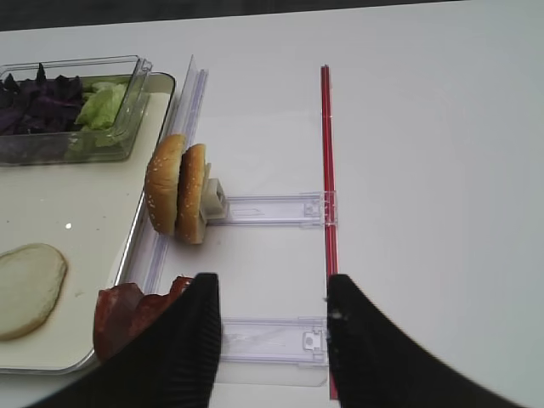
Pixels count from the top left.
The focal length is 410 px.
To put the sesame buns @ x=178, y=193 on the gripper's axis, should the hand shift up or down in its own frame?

For pointing at the sesame buns @ x=178, y=193, the required vertical shift in the gripper's own frame is down.

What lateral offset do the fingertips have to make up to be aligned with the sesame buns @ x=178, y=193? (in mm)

Measured left/right from the fingertips, the sesame buns @ x=178, y=193 sits 79 mm left.

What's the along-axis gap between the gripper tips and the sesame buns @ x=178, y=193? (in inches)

The fingertips would come level with the sesame buns @ x=178, y=193 after a forward move of 8.6 in.

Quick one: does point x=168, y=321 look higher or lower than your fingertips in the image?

Point x=168, y=321 is lower in the image.

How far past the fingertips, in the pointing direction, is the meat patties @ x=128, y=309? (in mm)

The approach depth from the fingertips to the meat patties @ x=128, y=309 is about 149 mm.

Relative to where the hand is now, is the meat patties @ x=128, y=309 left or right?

The side of the gripper that the meat patties @ x=128, y=309 is on is the left.

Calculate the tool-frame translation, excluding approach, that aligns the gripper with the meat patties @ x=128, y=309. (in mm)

The alignment correction needed for the meat patties @ x=128, y=309 in gripper coordinates is 106 mm left and 126 mm down.

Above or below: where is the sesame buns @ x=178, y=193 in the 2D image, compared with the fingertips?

In the 2D image, the sesame buns @ x=178, y=193 is above the fingertips.

